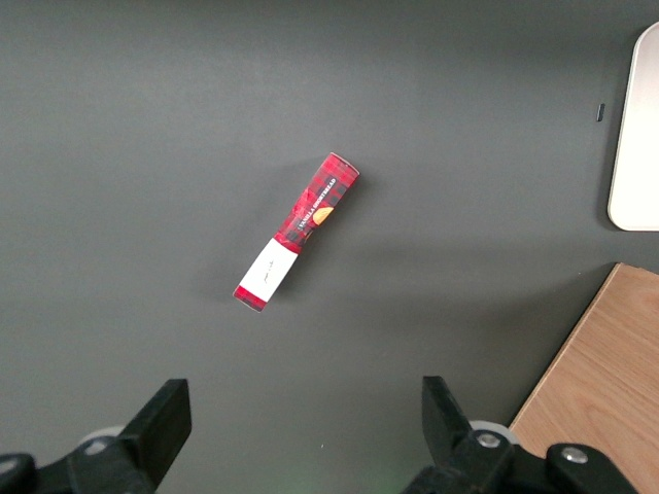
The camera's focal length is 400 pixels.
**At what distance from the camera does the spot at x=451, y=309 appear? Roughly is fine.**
59cm

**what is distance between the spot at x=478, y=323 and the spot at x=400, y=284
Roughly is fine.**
14cm

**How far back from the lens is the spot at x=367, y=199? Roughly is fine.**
54cm

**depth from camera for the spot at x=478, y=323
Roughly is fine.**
60cm

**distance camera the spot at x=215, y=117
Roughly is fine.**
52cm

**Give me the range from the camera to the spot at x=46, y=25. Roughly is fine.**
48cm

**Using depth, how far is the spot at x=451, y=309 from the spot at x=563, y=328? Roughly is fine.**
18cm

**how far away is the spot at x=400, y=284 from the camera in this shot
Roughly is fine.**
58cm

